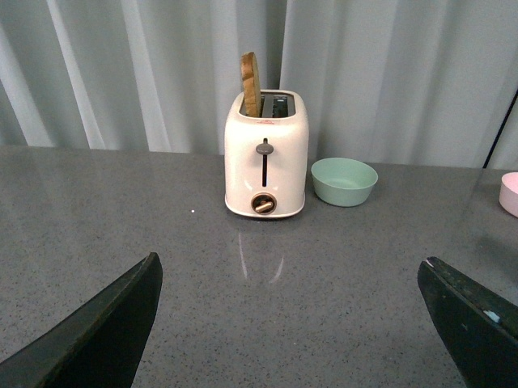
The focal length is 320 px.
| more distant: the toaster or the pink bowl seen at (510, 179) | the pink bowl |
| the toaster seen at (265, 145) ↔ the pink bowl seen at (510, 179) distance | 49.3 cm |
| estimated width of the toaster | 12.4 cm |
